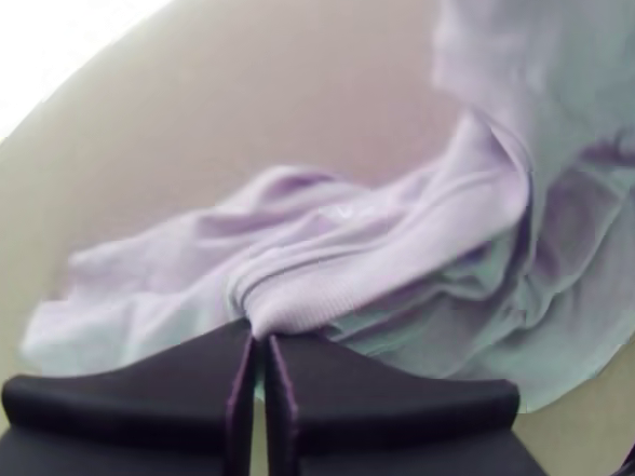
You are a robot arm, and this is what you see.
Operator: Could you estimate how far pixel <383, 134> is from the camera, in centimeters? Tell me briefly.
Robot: Estimated at 26.5 centimetres.
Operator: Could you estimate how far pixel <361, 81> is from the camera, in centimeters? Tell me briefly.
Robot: Estimated at 27.6 centimetres.
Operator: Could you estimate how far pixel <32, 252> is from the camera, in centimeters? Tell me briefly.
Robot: Estimated at 25.0 centimetres.
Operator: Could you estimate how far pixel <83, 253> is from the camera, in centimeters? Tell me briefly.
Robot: Estimated at 24.9 centimetres.
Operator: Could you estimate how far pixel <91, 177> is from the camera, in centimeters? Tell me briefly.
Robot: Estimated at 26.4 centimetres.
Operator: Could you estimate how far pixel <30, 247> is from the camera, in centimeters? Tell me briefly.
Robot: Estimated at 25.1 centimetres.
